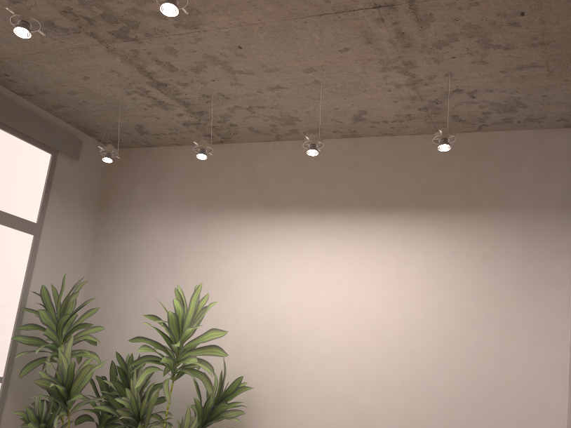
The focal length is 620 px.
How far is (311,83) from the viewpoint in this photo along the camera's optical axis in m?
4.05

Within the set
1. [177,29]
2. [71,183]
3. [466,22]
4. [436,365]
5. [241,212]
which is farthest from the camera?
[71,183]

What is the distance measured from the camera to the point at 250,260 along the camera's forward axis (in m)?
4.87

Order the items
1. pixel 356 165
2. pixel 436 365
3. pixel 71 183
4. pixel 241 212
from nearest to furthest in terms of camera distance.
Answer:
1. pixel 436 365
2. pixel 356 165
3. pixel 241 212
4. pixel 71 183

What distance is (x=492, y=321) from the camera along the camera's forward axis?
156 inches

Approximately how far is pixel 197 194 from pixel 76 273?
129 cm

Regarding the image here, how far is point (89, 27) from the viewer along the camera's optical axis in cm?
376

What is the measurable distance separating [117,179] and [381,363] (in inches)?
117

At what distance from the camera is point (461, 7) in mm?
3066

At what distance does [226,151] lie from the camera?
17.3 feet

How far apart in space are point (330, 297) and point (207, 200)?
1412 mm

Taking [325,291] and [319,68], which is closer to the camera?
[319,68]

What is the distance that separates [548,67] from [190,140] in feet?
9.69

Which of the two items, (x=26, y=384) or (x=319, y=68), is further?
(x=26, y=384)

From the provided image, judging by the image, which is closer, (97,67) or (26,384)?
(97,67)

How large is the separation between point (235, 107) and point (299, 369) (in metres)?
1.96

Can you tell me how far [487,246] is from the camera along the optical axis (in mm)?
4131

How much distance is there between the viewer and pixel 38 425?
14.1ft

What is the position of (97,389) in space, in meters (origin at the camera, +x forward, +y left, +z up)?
(4.77, 1.46, -1.36)

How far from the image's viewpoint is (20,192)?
4903mm

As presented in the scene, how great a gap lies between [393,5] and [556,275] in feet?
6.58

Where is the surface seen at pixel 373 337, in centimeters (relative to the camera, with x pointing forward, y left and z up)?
(428, -62, -86)

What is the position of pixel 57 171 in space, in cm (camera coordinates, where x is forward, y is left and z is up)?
(525, 189, 35)
